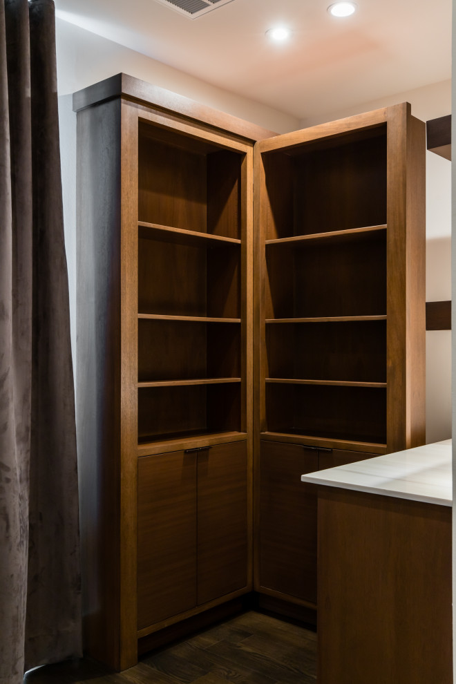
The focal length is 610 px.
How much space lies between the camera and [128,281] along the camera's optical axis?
254 cm

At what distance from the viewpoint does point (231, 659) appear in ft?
8.45

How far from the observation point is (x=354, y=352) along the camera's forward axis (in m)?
3.15

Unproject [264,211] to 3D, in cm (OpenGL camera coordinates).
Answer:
(19, 68, -315)

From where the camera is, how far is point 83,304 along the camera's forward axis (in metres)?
2.67

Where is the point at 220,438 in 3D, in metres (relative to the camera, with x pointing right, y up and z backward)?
(-0.04, -0.47, -2.94)

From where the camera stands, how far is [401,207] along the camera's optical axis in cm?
260

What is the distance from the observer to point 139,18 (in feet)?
8.50

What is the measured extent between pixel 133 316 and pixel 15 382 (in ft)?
1.78

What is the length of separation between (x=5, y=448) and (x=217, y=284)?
146cm

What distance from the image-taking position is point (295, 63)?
3.03m

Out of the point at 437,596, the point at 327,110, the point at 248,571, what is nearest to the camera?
the point at 437,596

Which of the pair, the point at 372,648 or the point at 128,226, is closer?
the point at 372,648

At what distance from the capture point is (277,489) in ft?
9.87

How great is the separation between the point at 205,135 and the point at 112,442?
1.49 m

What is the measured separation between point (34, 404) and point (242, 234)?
4.33 ft

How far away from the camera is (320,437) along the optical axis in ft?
9.80

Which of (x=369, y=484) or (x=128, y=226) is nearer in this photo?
(x=369, y=484)

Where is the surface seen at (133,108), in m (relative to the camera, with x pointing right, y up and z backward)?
(-0.40, 0.98, -2.56)

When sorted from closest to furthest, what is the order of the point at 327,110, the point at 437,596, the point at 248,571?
the point at 437,596 < the point at 248,571 < the point at 327,110

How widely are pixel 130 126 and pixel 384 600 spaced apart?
2.03 m

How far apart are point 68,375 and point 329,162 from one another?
1801mm

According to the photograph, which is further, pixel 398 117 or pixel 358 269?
pixel 358 269
